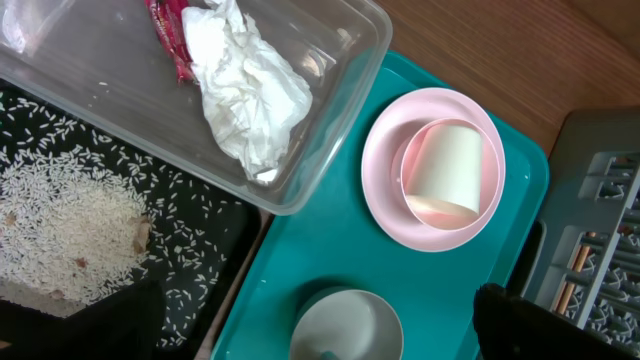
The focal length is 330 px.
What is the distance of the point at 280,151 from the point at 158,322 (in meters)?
0.243

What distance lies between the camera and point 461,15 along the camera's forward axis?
1.296 feet

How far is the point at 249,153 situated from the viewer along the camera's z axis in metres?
0.300

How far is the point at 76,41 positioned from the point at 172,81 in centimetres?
8.7

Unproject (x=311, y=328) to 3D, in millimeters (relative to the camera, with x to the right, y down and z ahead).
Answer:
(-11, 162, 357)

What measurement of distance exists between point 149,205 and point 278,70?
0.586 feet

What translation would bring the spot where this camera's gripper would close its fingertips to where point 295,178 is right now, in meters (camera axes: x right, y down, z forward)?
(-0.024, -0.036, 0.227)

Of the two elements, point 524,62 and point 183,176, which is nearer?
point 183,176

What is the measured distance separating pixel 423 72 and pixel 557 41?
223 mm

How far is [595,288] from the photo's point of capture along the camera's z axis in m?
0.331

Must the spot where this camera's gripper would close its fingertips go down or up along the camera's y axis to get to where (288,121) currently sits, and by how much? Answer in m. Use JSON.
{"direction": "up", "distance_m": 0.092}

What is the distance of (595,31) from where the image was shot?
451mm

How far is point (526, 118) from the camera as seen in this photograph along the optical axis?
427 mm

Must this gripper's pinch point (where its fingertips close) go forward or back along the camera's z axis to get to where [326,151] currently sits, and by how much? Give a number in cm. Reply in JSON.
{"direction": "forward", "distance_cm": 16.0}

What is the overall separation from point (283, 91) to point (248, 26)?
64mm

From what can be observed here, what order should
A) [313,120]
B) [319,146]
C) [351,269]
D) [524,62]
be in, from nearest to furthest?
[319,146] < [313,120] < [351,269] < [524,62]

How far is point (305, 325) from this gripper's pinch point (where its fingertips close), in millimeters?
287

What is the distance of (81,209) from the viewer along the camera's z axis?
29.9 centimetres

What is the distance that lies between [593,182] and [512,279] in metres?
0.150

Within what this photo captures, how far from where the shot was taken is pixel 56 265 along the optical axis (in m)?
0.296

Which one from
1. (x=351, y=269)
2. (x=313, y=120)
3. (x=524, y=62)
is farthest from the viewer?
(x=524, y=62)

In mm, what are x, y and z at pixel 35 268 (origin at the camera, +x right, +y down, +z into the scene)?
(-260, 79, 293)

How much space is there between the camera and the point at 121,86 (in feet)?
0.994

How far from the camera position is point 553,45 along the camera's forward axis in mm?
433

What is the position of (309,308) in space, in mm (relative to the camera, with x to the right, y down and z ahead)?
(-12, 131, 334)

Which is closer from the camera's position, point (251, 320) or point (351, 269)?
point (251, 320)
